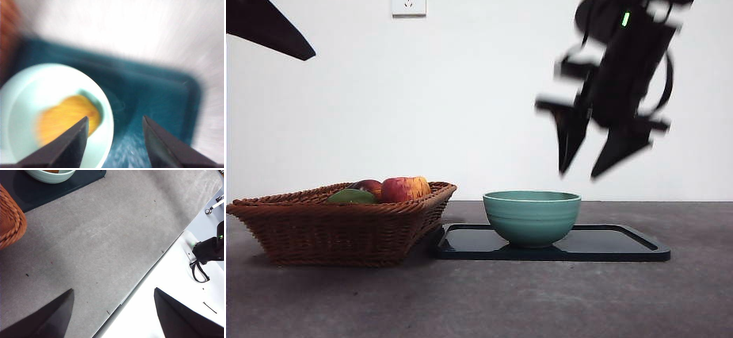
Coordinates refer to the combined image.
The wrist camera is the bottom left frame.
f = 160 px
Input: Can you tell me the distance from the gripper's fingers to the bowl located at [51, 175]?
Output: Approximately 255 millimeters
